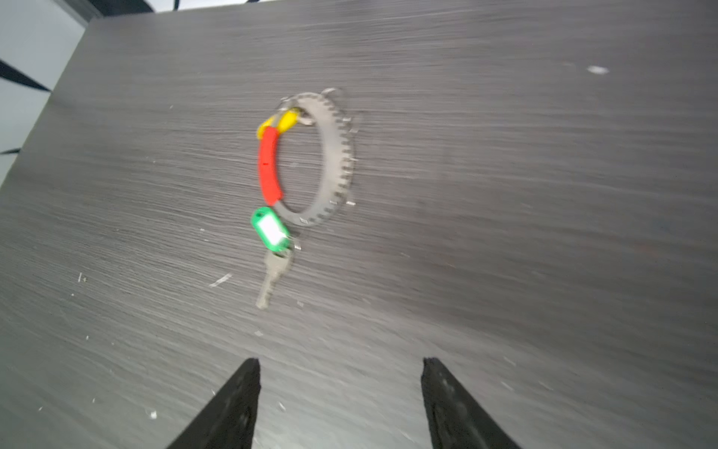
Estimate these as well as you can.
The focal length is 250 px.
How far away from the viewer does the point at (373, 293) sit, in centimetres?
19.7 cm
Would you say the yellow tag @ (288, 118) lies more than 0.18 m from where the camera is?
Yes
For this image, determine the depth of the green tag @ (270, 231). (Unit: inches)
9.0 in
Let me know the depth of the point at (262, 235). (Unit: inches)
9.1 in
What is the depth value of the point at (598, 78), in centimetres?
20.0 cm
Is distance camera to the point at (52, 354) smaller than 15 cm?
No
